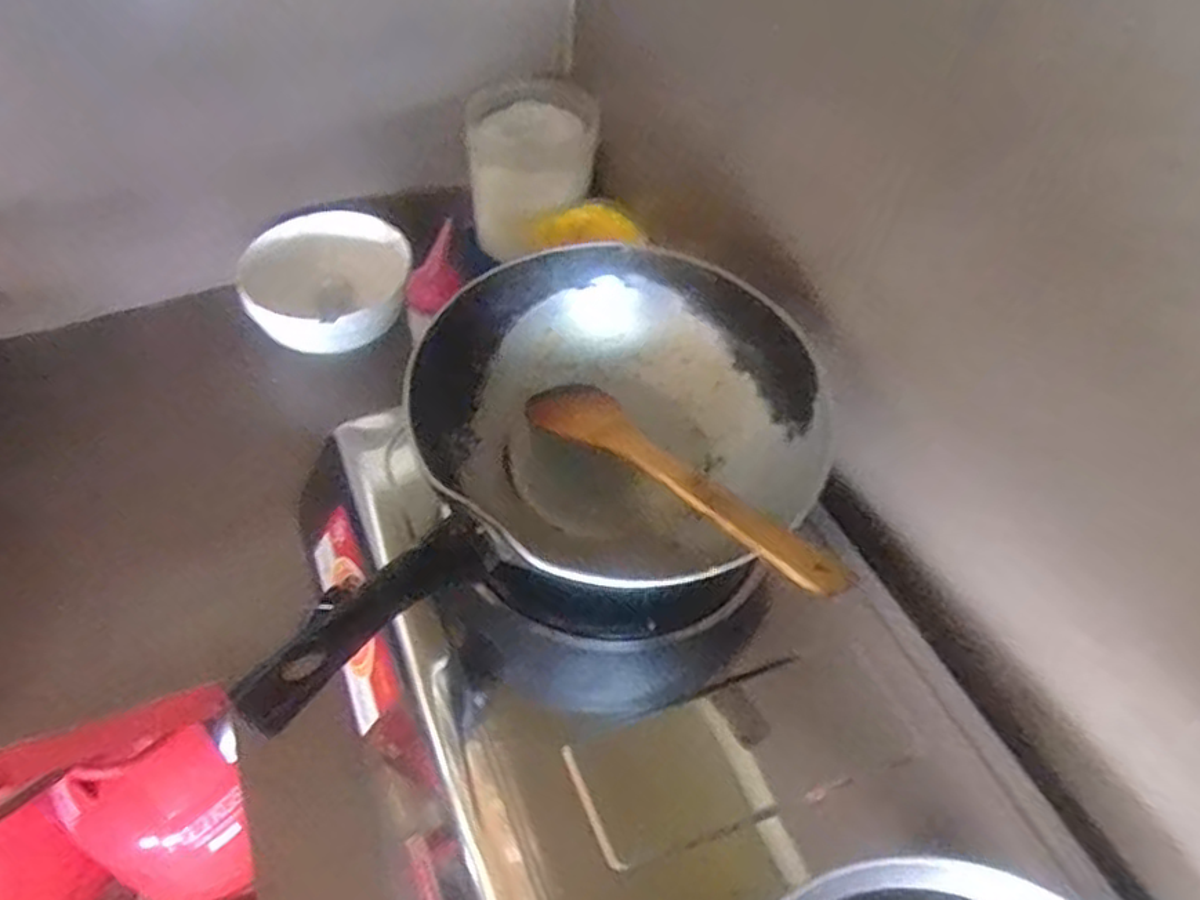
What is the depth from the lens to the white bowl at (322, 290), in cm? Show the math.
Edges: (234, 282), (407, 282)
Real size across the line of sight ≈ 18.6 cm
Apparent size = 407 - 234 = 173 px
Focal length ≈ 860 px
Distance = focal length · real size / apparent size = 860 · 18.6 / 173 = 92.5 cm
